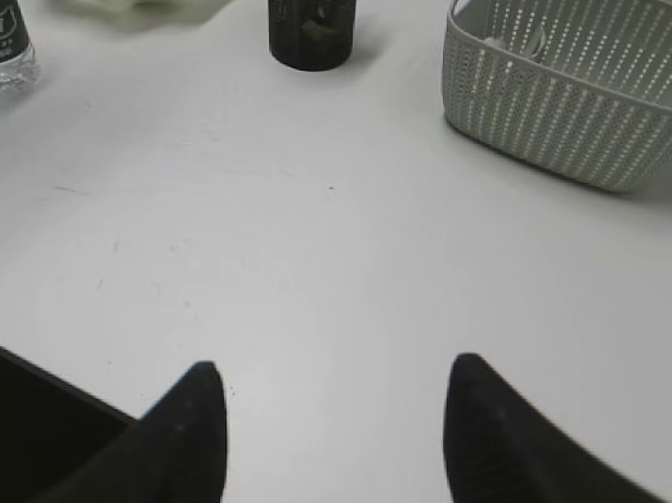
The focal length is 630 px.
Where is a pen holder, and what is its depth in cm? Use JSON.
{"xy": [310, 22], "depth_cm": 53.3}
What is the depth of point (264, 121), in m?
0.52
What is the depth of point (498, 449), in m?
0.09
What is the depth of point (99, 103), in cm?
51.5
